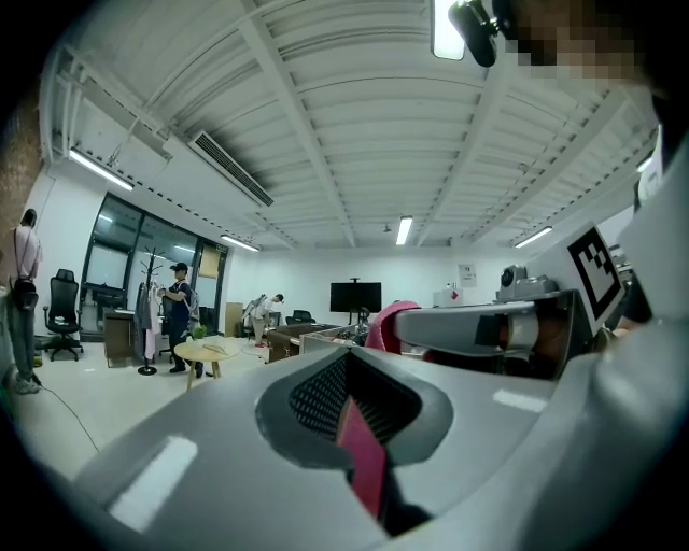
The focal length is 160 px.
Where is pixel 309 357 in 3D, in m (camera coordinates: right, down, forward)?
(-0.024, 0.056, 0.085)

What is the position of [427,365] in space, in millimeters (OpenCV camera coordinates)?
(40, 54, 72)

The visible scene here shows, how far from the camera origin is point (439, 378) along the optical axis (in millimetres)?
60

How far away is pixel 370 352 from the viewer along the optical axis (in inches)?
3.73

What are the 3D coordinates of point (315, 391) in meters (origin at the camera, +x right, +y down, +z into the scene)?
(-0.018, 0.066, 0.069)

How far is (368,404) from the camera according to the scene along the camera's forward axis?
0.080m

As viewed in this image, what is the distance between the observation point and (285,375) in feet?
0.213

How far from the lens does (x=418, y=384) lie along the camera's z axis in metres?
0.058

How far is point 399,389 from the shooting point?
0.201ft

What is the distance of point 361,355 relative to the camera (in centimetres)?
9.2

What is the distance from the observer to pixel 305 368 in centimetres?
7.2

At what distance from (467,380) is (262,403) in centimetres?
8.5

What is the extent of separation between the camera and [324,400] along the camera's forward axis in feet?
0.244
